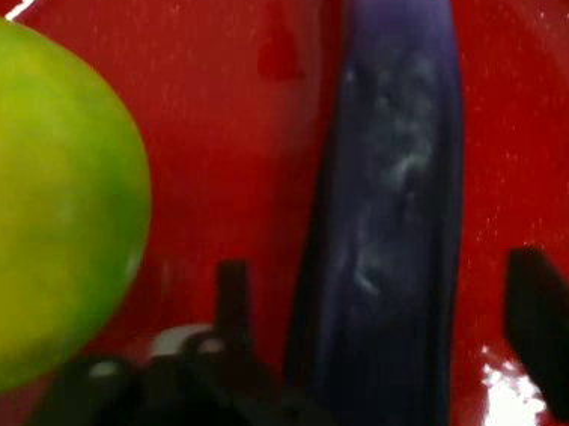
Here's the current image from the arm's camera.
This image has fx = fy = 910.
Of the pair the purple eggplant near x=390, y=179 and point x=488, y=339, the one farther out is point x=488, y=339.
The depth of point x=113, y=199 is 18.4 centimeters.
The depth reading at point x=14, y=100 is 17.5 centimeters.
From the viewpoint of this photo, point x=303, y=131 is 24.6 centimeters away.
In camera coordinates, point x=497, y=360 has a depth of 23.6 centimeters.
